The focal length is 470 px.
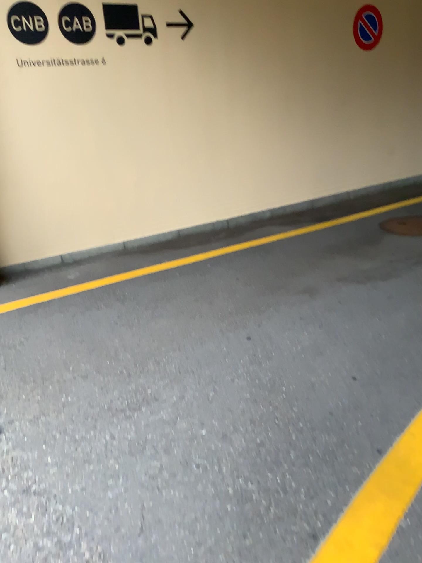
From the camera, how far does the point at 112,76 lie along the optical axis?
4.30 metres

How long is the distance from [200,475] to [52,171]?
333 centimetres

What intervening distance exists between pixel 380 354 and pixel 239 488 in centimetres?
118

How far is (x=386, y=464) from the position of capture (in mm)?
1734

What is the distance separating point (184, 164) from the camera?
4.91m

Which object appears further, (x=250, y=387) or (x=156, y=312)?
(x=156, y=312)

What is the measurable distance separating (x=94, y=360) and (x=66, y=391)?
1.02ft

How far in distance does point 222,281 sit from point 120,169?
1.69m

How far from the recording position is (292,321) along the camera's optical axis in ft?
9.68

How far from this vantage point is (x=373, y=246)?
4328mm

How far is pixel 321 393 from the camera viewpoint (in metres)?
2.19

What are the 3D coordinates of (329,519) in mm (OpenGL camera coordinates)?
(396, -805, -1538)

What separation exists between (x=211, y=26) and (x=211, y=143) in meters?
1.12

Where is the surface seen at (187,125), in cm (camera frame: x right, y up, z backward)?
(-24, 155, -480)

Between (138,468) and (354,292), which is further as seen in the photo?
(354,292)

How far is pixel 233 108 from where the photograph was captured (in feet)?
16.4

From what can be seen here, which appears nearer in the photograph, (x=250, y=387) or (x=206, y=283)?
(x=250, y=387)

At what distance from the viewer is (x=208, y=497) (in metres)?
1.67

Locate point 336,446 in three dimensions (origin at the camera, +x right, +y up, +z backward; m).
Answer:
(0.50, -0.68, -1.85)

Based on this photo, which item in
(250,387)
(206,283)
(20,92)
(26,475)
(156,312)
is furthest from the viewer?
(20,92)

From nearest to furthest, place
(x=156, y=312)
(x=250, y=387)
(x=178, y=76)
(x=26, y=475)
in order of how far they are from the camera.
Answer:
(x=26, y=475), (x=250, y=387), (x=156, y=312), (x=178, y=76)

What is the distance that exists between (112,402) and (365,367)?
1280 mm

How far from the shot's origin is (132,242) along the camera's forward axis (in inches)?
189
